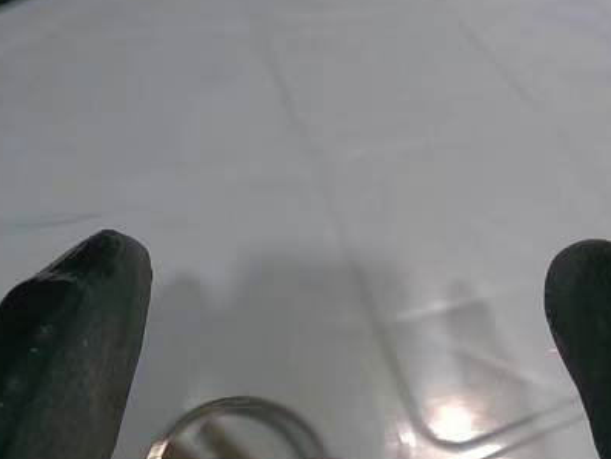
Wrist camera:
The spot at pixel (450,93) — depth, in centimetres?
Somewhere near 27.7 cm.
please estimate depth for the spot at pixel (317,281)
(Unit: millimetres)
Around 187 mm.
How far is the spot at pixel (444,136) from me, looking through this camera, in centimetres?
I'd say 25.2 cm.
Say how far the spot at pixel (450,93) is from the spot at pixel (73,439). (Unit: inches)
Roughly 9.5 in in a straight line.
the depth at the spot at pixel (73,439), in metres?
Estimated at 0.070 m.
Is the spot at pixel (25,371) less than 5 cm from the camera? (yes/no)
No
